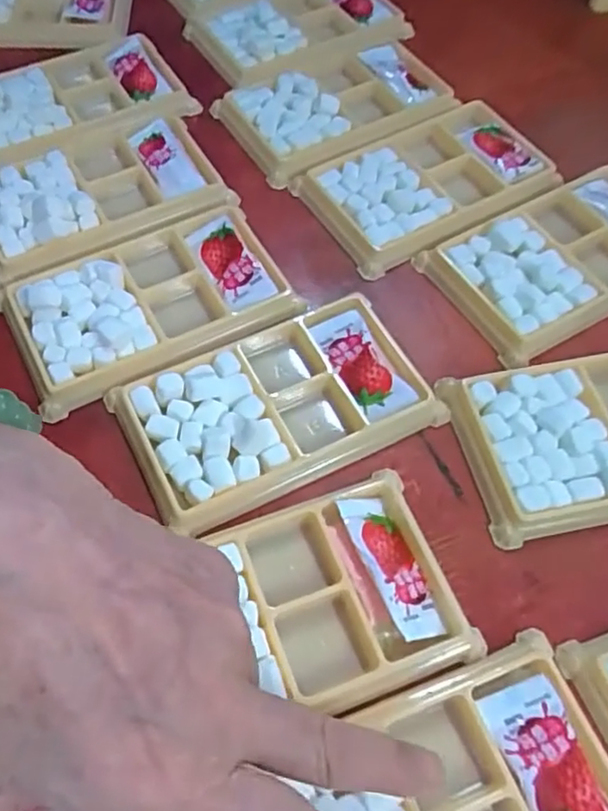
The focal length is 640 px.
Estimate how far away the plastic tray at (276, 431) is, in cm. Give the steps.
Edges: (142, 474), (404, 353)
Physical size ≈ 13.1 cm
Size in the image = √((404 - 142)² + (474 - 353)²) = 289 px
Distance = focal length · physical size / size in the image = 640 · 13.1 / 289 = 29.0 cm
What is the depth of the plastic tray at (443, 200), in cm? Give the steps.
Edges: (329, 233), (521, 134)
Physical size ≈ 12.2 cm
Size in the image = √((521 - 329)² + (233 - 134)²) = 216 px
Distance = focal length · physical size / size in the image = 640 · 12.2 / 216 = 36.1 cm
